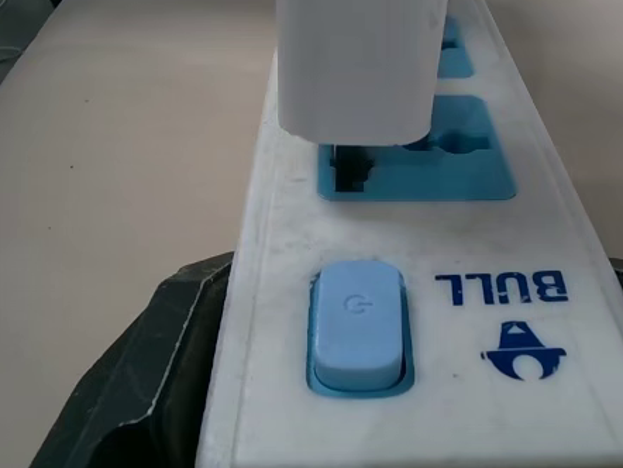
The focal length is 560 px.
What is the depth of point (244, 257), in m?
0.074
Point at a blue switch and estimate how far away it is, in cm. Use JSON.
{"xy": [358, 326], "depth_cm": 6.4}
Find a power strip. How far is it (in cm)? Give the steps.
Position in the image: (403, 302)
Edge pixels: (207, 400), (587, 219)
Apparent size = √((587 - 207)² + (400 - 219)²) = 421 px
Actual size ≈ 5.6 cm
Depth = focal length × actual size / apparent size = 560 × 5.6 / 421 = 7.4 cm
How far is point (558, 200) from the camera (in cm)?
8.2
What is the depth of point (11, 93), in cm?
19.2
